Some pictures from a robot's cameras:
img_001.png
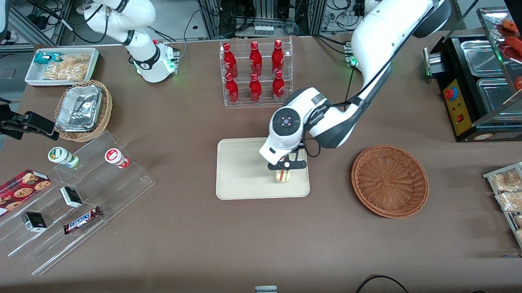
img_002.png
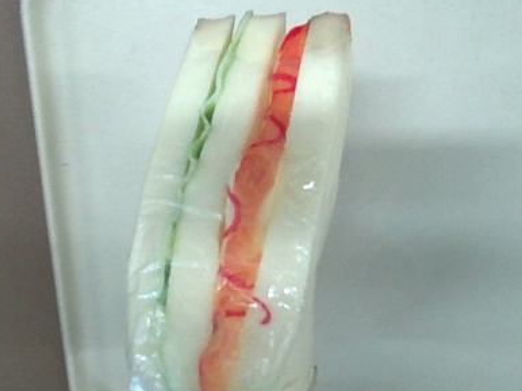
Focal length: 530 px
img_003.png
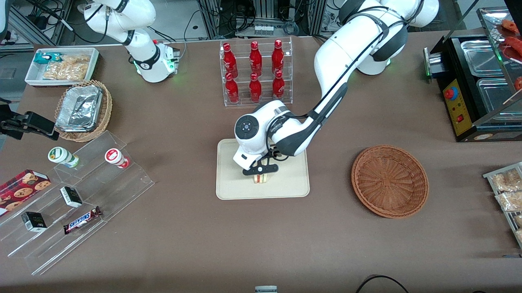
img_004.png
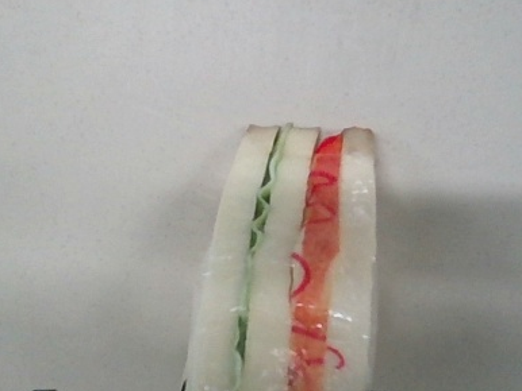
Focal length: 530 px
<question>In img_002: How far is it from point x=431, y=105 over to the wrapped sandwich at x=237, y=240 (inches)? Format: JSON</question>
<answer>{"value_in": 6.4}</answer>
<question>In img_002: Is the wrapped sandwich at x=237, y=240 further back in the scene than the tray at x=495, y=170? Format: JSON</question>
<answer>{"value": false}</answer>
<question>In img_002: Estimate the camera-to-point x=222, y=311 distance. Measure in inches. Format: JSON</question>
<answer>{"value_in": 5.0}</answer>
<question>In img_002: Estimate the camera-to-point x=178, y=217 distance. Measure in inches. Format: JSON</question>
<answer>{"value_in": 5.3}</answer>
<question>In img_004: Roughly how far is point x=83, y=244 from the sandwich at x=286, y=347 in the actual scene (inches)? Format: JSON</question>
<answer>{"value_in": 4.5}</answer>
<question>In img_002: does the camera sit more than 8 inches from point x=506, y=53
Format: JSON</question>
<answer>{"value": true}</answer>
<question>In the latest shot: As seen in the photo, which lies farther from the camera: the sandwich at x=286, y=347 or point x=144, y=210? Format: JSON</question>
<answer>{"value": "point x=144, y=210"}</answer>
